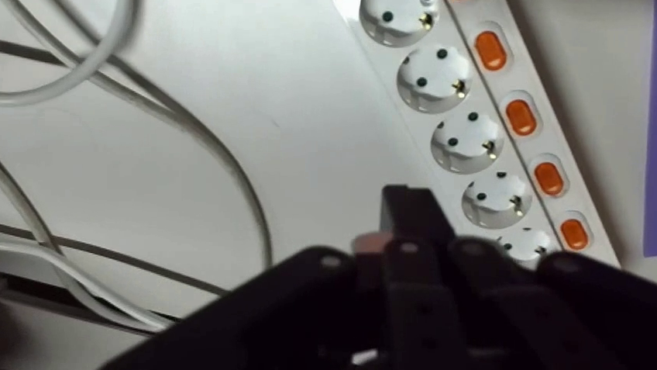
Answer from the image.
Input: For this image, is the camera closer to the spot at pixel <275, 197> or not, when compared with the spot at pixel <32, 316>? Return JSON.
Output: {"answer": true}
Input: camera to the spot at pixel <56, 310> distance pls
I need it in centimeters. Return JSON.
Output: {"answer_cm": 46.7}
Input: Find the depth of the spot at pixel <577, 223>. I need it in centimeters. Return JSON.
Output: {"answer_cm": 34.1}
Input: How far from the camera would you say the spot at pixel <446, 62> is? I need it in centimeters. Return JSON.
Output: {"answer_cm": 31.1}
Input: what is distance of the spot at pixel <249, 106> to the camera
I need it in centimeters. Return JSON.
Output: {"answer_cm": 35.7}
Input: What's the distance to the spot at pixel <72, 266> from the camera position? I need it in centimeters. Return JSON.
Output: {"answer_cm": 42.3}
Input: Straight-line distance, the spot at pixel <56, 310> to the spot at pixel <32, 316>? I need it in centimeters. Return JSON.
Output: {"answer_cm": 2.5}
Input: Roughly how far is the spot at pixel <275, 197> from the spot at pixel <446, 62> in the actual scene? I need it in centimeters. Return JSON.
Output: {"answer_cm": 15.0}
